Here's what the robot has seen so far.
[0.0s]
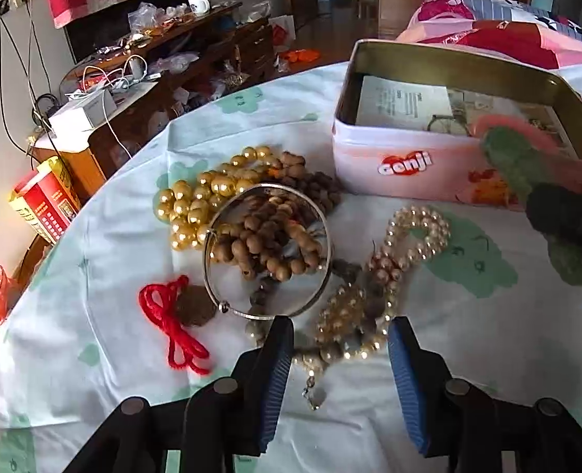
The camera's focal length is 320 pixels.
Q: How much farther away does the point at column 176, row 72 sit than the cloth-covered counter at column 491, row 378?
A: 99.2 centimetres.
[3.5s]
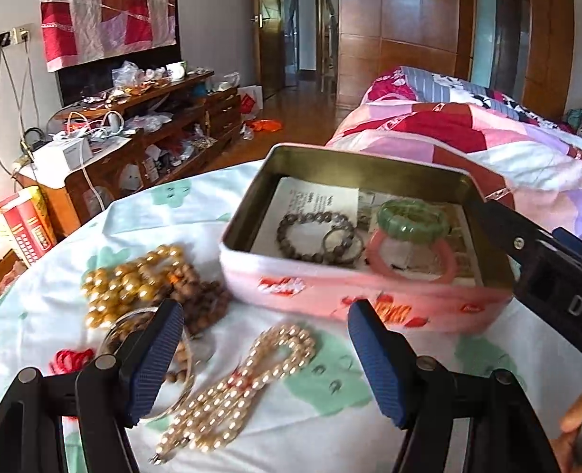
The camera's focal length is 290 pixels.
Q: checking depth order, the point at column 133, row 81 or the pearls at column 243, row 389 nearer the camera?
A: The pearls at column 243, row 389.
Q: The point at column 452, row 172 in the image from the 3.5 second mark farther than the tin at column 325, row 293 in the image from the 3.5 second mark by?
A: 7.8 centimetres.
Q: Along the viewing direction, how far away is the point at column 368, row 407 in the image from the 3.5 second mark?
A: 13.6 centimetres.
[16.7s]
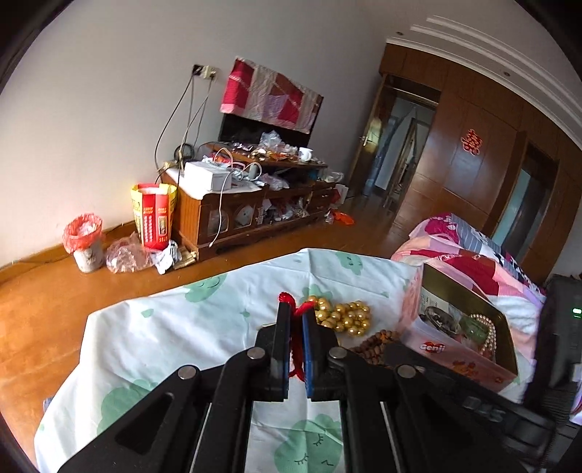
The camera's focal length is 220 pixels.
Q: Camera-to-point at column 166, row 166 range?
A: 105.4 centimetres.
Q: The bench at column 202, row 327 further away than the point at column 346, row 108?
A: Nope.
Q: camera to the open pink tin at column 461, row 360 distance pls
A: 17.3 centimetres.
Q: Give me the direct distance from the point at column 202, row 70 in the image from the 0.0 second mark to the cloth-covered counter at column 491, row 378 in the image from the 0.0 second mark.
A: 147.7 centimetres.
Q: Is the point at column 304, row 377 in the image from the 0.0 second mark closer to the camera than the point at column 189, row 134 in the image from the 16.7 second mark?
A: Yep.
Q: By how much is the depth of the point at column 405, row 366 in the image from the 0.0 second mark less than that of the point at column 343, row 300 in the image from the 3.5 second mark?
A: 8.7 centimetres.
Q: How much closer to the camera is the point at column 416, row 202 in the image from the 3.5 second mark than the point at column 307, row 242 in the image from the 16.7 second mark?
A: 140.9 centimetres.
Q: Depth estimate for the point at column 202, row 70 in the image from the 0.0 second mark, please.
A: 124.7 centimetres.
